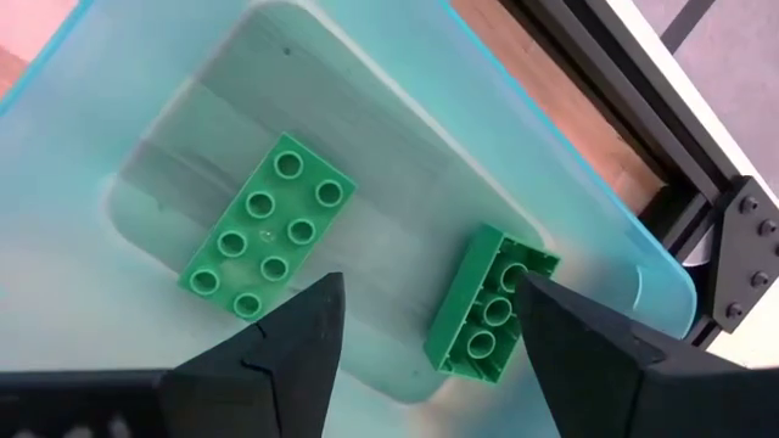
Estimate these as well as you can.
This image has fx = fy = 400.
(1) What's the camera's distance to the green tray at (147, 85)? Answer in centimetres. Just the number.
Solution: 13.6
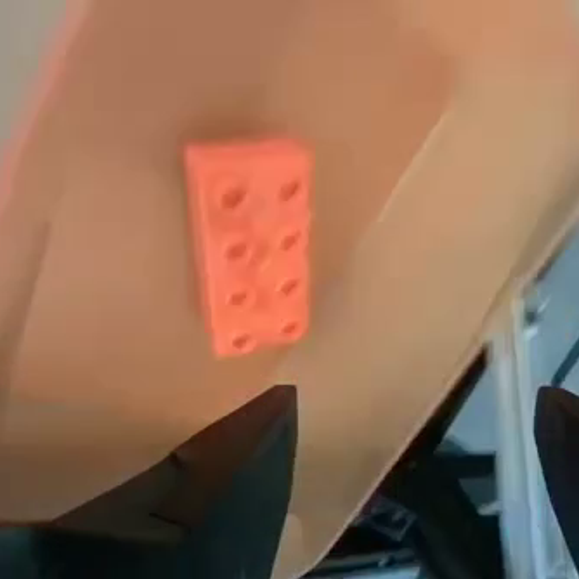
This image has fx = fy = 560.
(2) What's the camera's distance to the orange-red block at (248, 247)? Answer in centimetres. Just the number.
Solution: 17.3
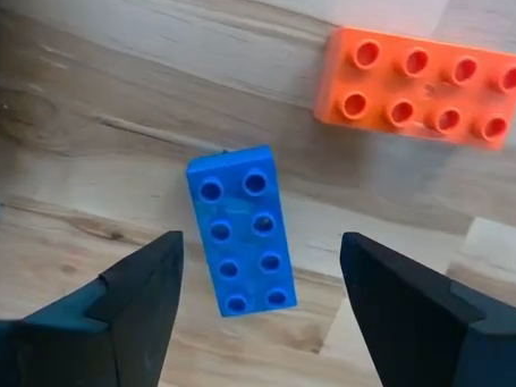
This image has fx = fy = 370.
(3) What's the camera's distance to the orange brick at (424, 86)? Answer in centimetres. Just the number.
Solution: 12.1
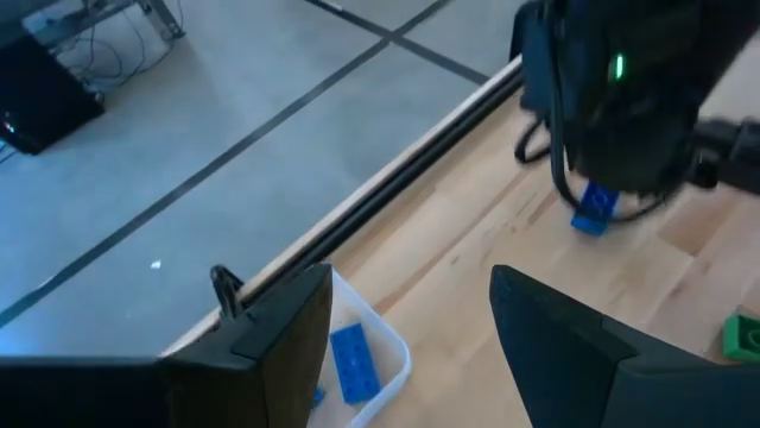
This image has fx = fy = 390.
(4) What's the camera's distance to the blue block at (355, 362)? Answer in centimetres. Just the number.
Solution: 34.7
